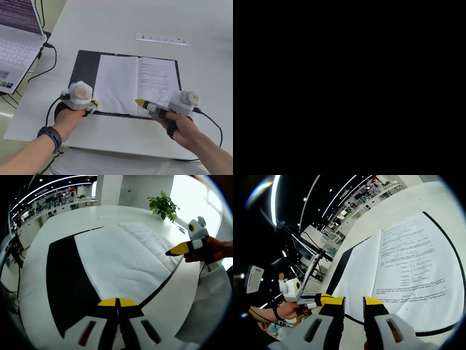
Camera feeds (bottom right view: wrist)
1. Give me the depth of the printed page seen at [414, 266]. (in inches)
Around 4.1in
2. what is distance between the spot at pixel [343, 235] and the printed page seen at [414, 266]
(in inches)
Around 125.9in
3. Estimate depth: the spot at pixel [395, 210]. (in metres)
Around 0.273m
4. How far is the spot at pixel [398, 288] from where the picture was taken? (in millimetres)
Around 111mm
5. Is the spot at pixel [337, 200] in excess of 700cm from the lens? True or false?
False
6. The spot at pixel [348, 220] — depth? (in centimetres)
Around 232.9cm
